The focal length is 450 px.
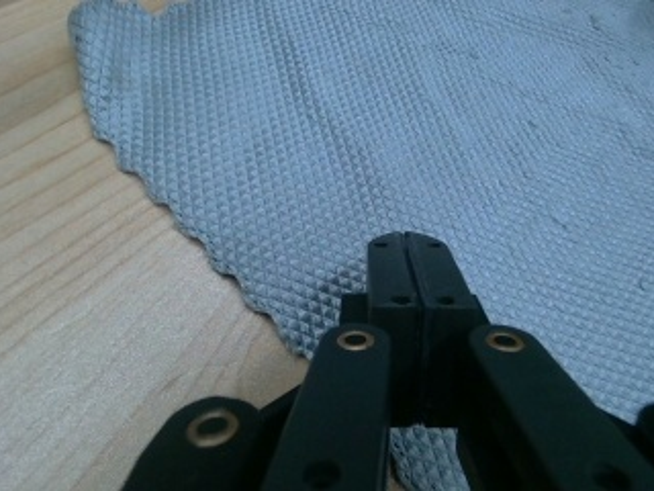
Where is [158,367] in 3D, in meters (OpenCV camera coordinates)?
(-0.037, 0.027, 0.102)

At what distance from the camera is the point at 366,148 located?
0.14 m

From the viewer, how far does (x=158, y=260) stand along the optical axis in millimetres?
113

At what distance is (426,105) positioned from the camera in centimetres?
14.9

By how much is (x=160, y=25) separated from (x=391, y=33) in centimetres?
8.1

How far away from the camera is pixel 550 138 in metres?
0.15

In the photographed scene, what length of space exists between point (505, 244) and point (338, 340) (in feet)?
0.21

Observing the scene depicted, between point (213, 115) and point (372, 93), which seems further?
point (372, 93)

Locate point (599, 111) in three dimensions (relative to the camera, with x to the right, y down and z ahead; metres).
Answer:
(0.103, -0.051, 0.160)

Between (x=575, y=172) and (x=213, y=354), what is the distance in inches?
4.93

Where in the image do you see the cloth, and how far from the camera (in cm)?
[458,154], 14.0 cm

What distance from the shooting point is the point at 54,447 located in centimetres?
9.2

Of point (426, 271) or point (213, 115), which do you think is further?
point (213, 115)

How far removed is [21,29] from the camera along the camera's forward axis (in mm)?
146

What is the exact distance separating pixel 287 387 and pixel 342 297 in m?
0.03

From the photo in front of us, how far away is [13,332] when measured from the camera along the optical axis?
4.02 inches

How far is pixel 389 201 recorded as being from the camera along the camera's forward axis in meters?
0.12
